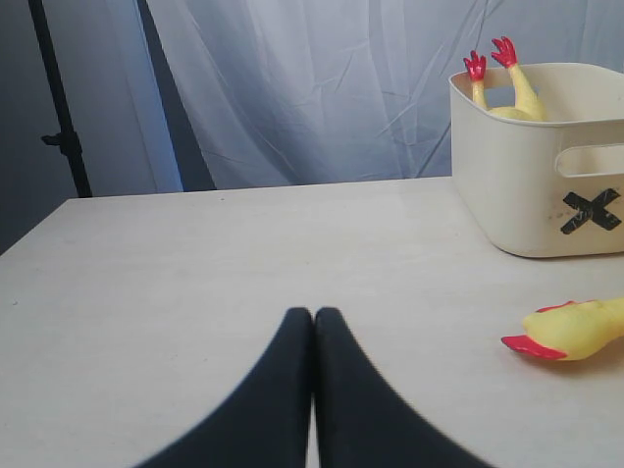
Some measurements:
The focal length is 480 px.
the point at (271, 322) z distance from camera (cm)	46
viewer distance to the point at (285, 367) (cm)	9
the point at (420, 84)/the point at (125, 193) farther from lens	point at (125, 193)
larger camera distance the point at (496, 353) or the point at (156, 129)	point at (156, 129)
